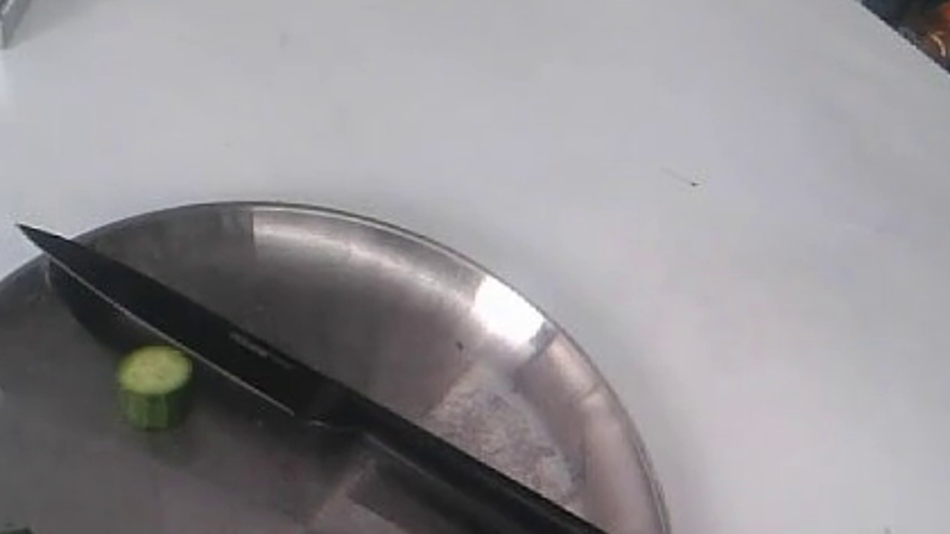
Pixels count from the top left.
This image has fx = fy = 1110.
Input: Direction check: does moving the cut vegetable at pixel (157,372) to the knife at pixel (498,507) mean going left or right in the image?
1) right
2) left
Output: 1
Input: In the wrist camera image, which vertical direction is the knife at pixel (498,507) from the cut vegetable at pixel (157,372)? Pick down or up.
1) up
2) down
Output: 2
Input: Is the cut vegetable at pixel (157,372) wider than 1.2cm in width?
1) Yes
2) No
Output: 1
